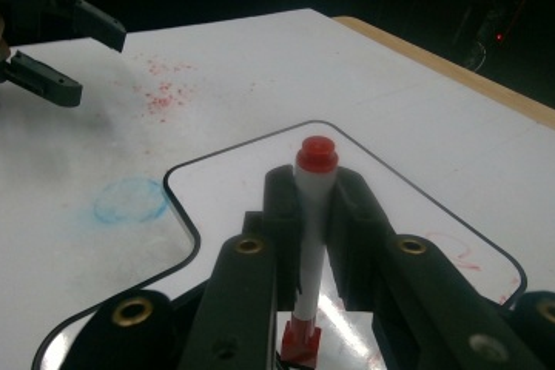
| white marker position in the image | (312, 232) |
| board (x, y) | (227, 185) |
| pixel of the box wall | not found |
